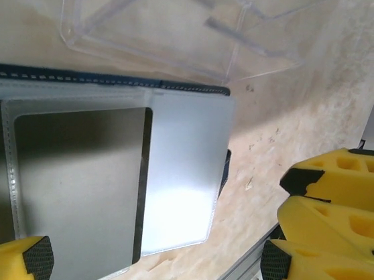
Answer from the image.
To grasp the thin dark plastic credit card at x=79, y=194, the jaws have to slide left.
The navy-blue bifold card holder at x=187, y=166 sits 5.9cm from the gripper's fingertips.
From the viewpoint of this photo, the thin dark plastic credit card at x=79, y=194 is 10.6cm away.
